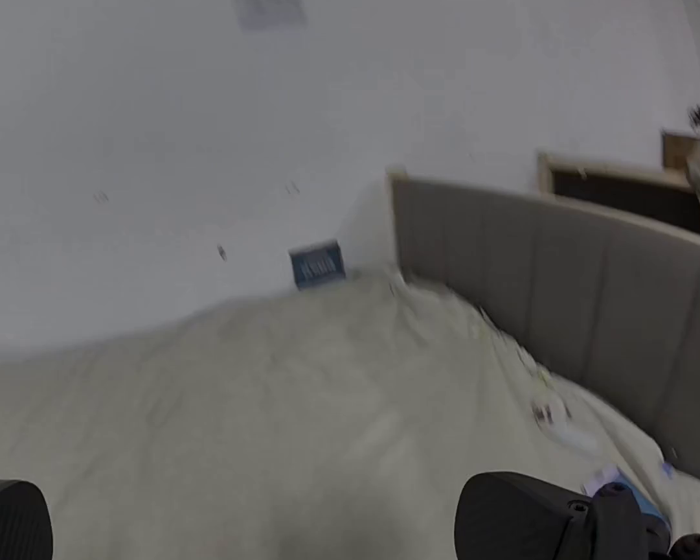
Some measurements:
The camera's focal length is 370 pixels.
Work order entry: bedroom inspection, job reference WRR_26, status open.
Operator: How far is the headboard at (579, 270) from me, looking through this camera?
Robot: Around 55.9 cm
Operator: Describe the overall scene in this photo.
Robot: A bed with a rumpled pale sheet stands against a plain, light-coloured wall, with a grey padded headboard on the right. A small dark blue item rests near the wall and a few other small objects lie along the headboard side. Black gripper parts show at the bottom of the slightly blurry view.
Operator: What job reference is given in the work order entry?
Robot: WRR_26
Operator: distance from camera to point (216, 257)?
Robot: Around 114.5 cm
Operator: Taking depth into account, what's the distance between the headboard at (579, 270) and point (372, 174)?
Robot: Around 84.0 cm
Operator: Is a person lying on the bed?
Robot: No, nobody is on it.
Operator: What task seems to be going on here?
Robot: Possibly tidying or making a bed, though it isn't clear.
